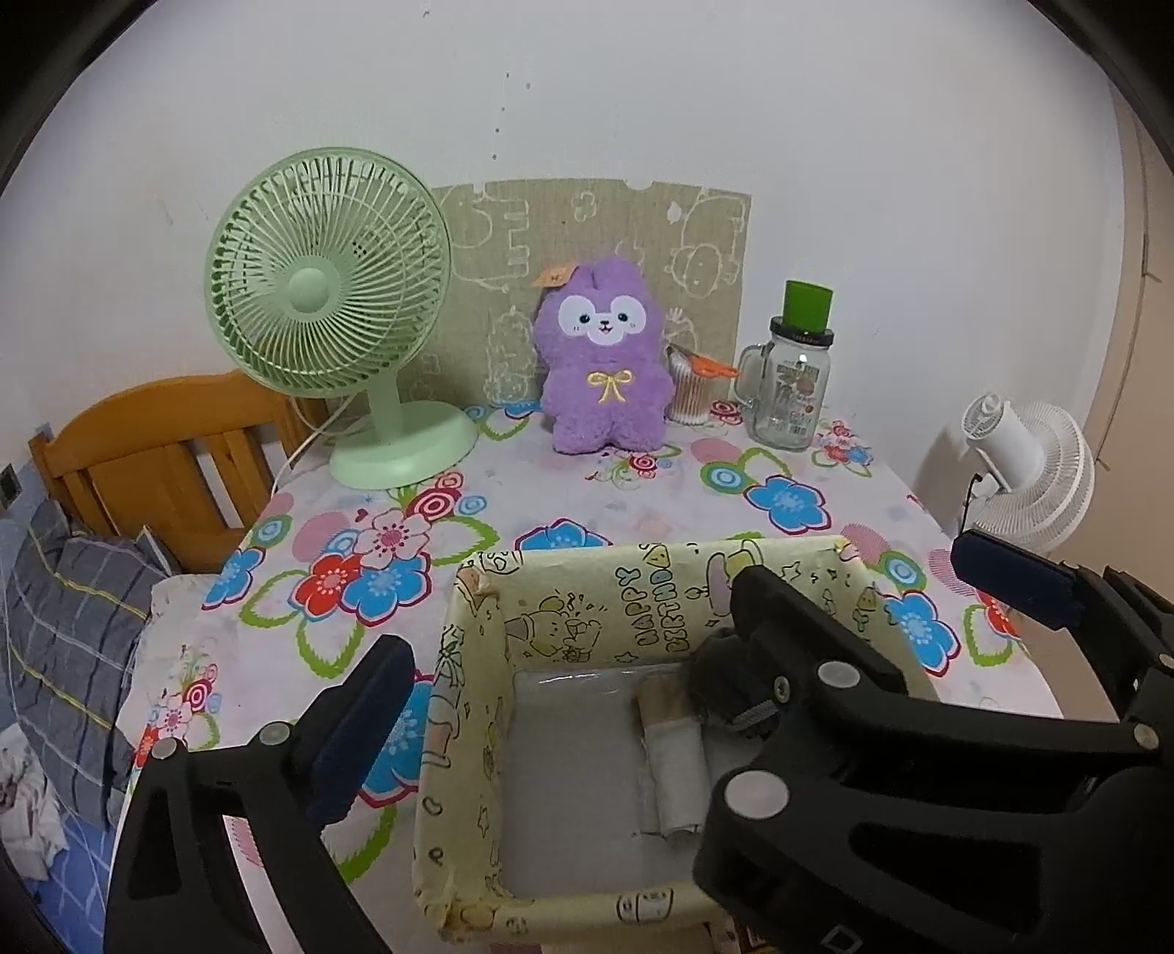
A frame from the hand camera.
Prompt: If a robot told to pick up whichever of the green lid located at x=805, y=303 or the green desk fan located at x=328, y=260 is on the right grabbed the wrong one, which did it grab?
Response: The green desk fan.

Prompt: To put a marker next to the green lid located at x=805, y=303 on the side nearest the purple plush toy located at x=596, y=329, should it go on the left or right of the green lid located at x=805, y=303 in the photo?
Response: Left.

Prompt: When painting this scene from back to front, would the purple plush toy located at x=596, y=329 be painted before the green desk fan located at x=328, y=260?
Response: Yes.

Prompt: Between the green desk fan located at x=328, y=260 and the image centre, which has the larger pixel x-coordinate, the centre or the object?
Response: The centre.

